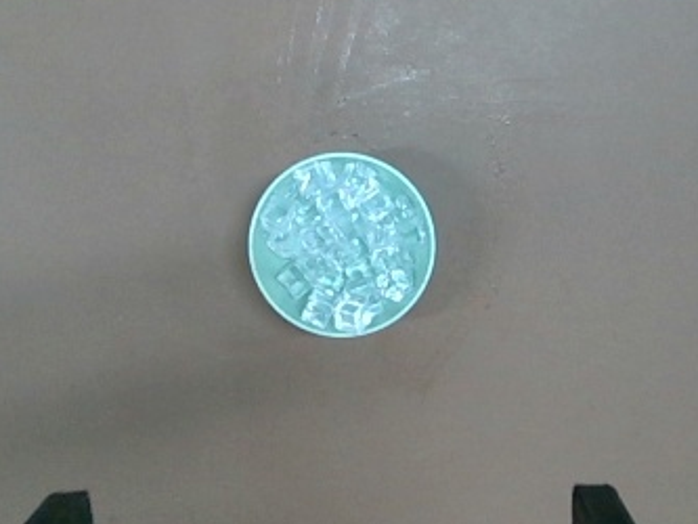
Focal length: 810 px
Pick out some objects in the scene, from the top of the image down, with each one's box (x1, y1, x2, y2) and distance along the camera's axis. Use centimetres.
- light green bowl: [249, 153, 436, 337], 59.0 cm
- clear ice cube: [308, 159, 340, 191], 58.3 cm
- clear ice cube: [337, 166, 381, 210], 58.6 cm
- clear ice cube: [356, 191, 394, 222], 59.1 cm
- clear ice cube: [260, 193, 293, 235], 58.8 cm
- clear ice cube: [358, 218, 400, 252], 59.6 cm
- clear ice cube: [298, 224, 337, 256], 59.7 cm
- clear ice cube: [264, 231, 300, 260], 59.5 cm
- clear ice cube: [369, 241, 409, 275], 59.9 cm
- clear ice cube: [342, 252, 373, 287], 60.1 cm
- clear ice cube: [277, 264, 310, 300], 59.7 cm
- clear ice cube: [379, 268, 413, 304], 59.6 cm
- clear ice cube: [302, 289, 335, 331], 59.6 cm
- clear ice cube: [333, 296, 375, 335], 59.6 cm

